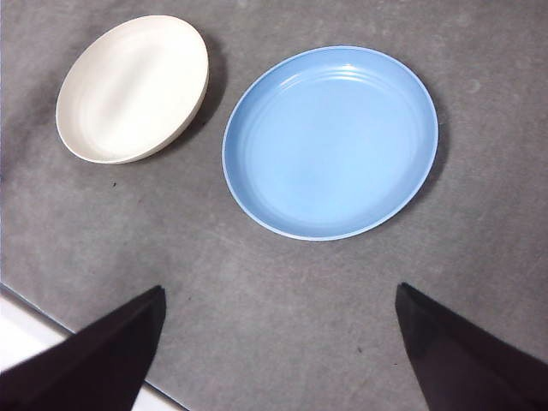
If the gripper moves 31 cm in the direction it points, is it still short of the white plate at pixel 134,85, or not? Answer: yep
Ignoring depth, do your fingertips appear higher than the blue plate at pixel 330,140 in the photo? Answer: Nope.
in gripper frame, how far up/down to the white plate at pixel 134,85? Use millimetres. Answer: Shift 36 mm up.
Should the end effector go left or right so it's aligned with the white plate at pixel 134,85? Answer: Hmm, left.
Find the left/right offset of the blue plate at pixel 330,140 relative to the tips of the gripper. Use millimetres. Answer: Best guess: 48 mm to the right.
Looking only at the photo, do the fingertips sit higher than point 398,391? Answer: Yep.
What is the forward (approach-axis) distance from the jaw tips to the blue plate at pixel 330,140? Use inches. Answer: Roughly 11 in.
